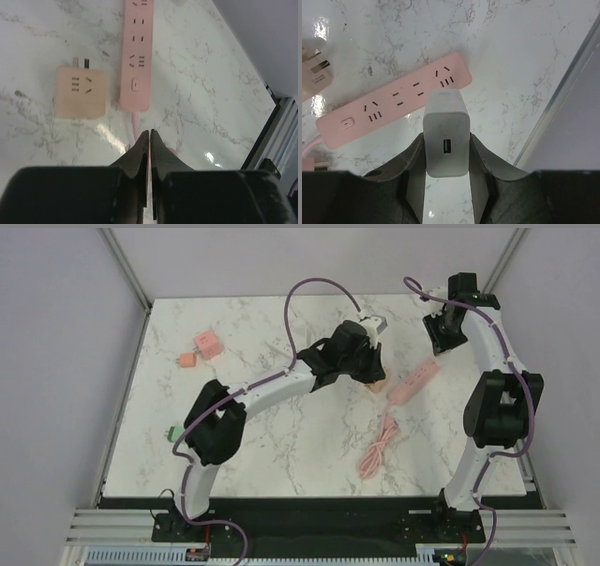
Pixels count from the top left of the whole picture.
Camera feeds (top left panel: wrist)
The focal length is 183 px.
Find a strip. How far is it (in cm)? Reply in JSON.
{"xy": [137, 56], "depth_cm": 27.6}
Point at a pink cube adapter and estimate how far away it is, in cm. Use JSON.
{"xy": [79, 91], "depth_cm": 20.7}
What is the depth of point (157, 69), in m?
0.322
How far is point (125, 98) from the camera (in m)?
0.265
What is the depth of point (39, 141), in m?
0.235
